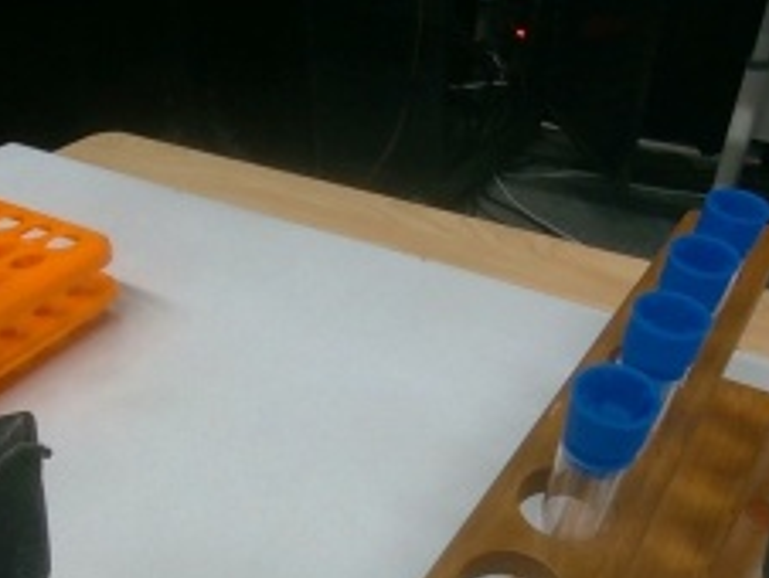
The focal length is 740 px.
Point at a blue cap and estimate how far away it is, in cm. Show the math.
Location: (614, 413)
Edge pixels: (601, 469), (622, 366)
Size in the image = √((622 − 601)² + (469 − 366)²) = 105 px
Actual size ≈ 2.0 cm
Distance = focal length × actual size ÷ size in the image = 740 × 2.0 ÷ 105 = 14.1 cm
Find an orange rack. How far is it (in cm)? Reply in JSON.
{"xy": [1, 280], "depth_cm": 34.9}
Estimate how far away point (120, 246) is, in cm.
46.4
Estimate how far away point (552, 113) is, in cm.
200.2
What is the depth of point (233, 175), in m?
0.590
